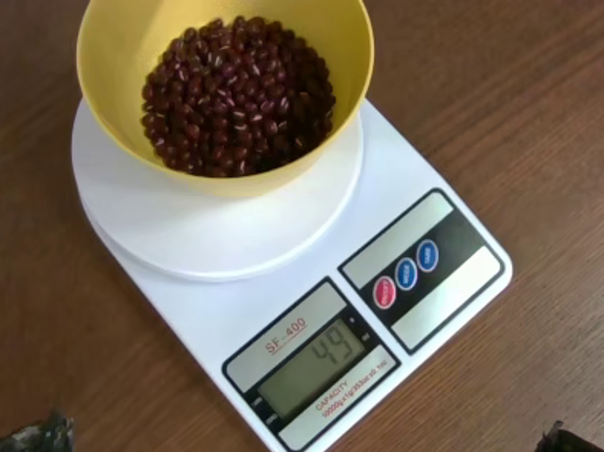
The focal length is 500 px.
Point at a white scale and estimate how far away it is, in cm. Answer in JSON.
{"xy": [313, 282], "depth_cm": 24.2}
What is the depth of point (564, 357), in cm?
25.8
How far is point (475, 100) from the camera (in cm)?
29.0
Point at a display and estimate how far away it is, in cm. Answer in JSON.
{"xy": [302, 377], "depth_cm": 23.6}
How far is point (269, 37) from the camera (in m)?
0.241
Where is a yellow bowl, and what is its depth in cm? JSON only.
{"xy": [129, 29], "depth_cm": 21.9}
